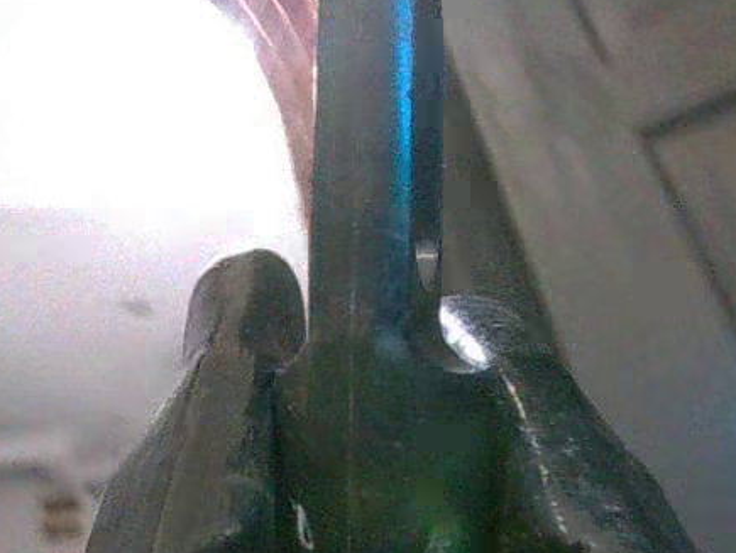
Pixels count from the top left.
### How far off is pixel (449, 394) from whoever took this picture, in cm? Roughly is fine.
~6 centimetres

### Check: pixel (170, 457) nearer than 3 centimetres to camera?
no

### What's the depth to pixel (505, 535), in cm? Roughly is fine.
~6 centimetres

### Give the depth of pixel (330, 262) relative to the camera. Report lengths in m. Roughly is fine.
~0.07 metres

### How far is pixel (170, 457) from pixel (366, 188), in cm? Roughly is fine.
~3 centimetres

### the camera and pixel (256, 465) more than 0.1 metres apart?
no

